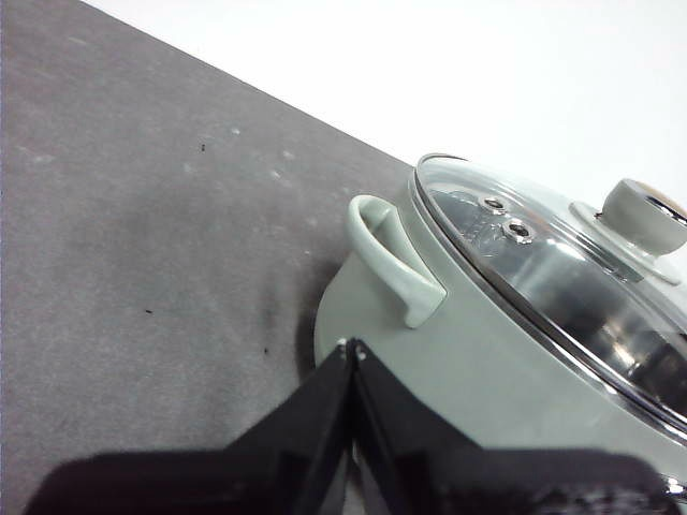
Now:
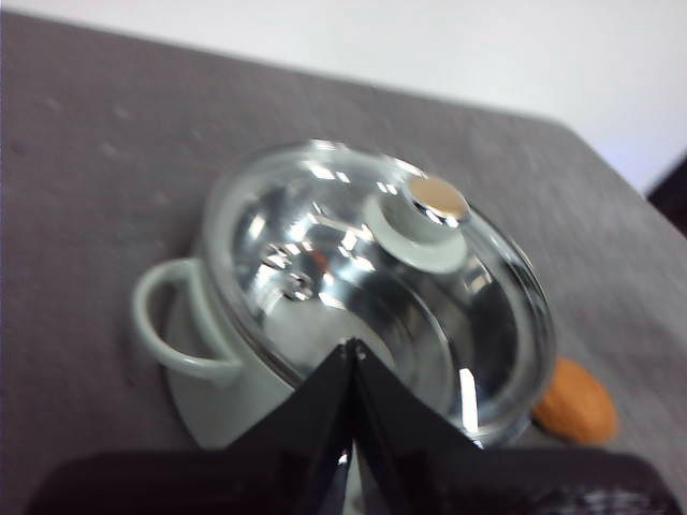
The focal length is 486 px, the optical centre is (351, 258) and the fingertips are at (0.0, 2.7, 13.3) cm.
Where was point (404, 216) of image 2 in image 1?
[627, 210]
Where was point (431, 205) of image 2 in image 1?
[663, 202]
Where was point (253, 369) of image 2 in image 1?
[464, 297]
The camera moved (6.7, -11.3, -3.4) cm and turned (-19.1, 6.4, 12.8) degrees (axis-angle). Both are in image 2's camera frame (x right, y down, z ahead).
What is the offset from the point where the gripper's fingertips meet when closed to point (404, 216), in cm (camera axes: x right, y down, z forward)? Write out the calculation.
Match in image 1: (627, 210)
Lens distortion: small
Without the rotation = (627, 210) rotated by (19.1, -6.4, -12.8) degrees = (549, -17)
Parallax in y = -17 - 216 = -233 px
Pixels from centre = -17 - 258 = -275 px
Depth = (focal length · move down - pixels from centre · move ahead) / parallax = (486 · (-11.3) - (-275) · (-3.4)) / (-233) = (-5491.8 - 935) / (-233) = -6426.8 / (-233) = 27.6 cm
Right of the camera = (x - centre x) · depth / focal length = (404 - 351) · 27.6 / 486 = 3.0 cm
Down from the camera = (y - centre y) · depth / focal length = (216 - 258) · 27.6 / 486 = -2.4 cm
From the fingertips = (right, down, depth) - fingertips = (3.0, -2.4, 27.6) - (0.0, 2.7, 13.3) = (3.0, -5.1, 14.3) cm
Between the fingers? no
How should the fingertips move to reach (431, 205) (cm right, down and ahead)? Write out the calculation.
Match in image 1: (663, 202)
Lens distortion: small
Without the rotation = (663, 202) rotated by (19.1, -6.4, -12.8) degrees = (584, -34)
Parallax in y = -34 - 205 = -239 px
Pixels from centre = -34 - 258 = -292 px
Depth = (focal length · move down - pixels from centre · move ahead) / parallax = (486 · (-11.3) - (-292) · (-3.4)) / (-239) = (-5491.8 - 992.8) / (-239) = -6484.6 / (-239) = 27.1 cm
Right of the camera = (x - centre x) · depth / focal length = (431 - 351) · 27.1 / 486 = 4.5 cm
Down from the camera = (y - centre y) · depth / focal length = (205 - 258) · 27.1 / 486 = -3.0 cm
From the fingertips = (right, down, depth) - fingertips = (4.5, -3.0, 27.1) - (0.0, 2.7, 13.3) = (4.5, -5.7, 13.8) cm
Between the fingers? no
